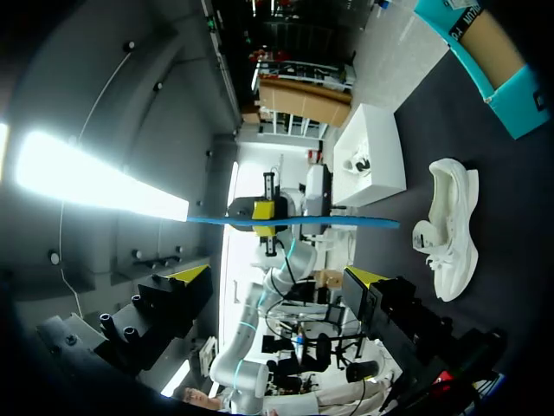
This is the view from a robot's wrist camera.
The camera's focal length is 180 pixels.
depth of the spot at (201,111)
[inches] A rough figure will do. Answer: 154 inches
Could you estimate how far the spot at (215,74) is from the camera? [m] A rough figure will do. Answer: 3.01 meters
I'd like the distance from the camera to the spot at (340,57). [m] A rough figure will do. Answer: 2.68 meters
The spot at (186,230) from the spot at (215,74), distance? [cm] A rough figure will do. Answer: 361 centimeters
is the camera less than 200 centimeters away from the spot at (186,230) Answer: No
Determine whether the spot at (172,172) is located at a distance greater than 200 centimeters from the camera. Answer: Yes
